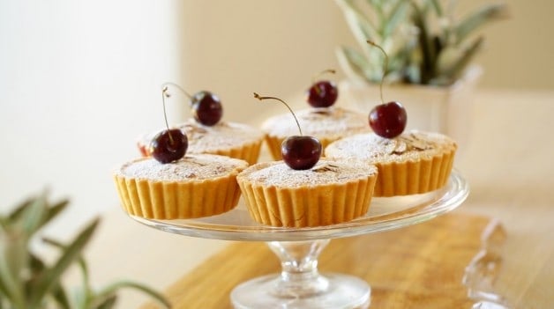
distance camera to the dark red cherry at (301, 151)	88.0 cm
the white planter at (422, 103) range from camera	120.4 cm
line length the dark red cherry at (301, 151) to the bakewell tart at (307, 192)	2.6 cm
